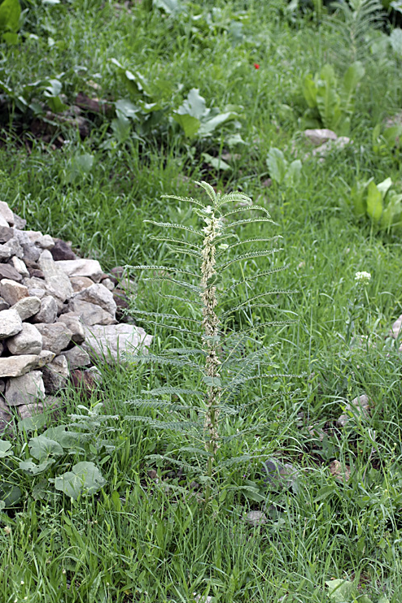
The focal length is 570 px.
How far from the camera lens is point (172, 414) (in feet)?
8.08

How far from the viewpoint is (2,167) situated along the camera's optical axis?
3.70m

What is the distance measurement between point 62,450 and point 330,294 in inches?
69.3

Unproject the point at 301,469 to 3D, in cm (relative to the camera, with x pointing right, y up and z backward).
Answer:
(39, -65, -218)

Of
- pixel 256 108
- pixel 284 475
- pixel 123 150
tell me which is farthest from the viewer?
pixel 256 108

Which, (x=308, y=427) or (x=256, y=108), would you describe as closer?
(x=308, y=427)

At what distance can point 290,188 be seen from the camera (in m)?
4.05

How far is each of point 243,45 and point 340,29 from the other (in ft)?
3.24

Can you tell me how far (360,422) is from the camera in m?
2.46

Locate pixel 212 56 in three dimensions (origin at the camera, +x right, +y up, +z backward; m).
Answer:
(0.11, 2.31, -5.32)

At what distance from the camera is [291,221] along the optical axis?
3.85 m

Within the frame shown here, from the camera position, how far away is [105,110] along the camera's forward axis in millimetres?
4381

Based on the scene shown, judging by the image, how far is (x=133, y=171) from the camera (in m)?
3.93

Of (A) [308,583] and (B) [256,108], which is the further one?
(B) [256,108]

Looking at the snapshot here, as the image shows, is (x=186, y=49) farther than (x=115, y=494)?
Yes

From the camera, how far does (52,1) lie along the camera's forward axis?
5.06 metres

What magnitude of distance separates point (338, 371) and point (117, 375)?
1.04 metres

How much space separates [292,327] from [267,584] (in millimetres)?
1399

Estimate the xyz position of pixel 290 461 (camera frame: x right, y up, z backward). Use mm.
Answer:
(376, -669, -2372)

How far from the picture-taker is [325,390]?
8.70ft

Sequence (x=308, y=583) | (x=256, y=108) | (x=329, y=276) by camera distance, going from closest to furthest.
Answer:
1. (x=308, y=583)
2. (x=329, y=276)
3. (x=256, y=108)

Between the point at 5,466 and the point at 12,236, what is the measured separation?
121 cm

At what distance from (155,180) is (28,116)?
1117 millimetres
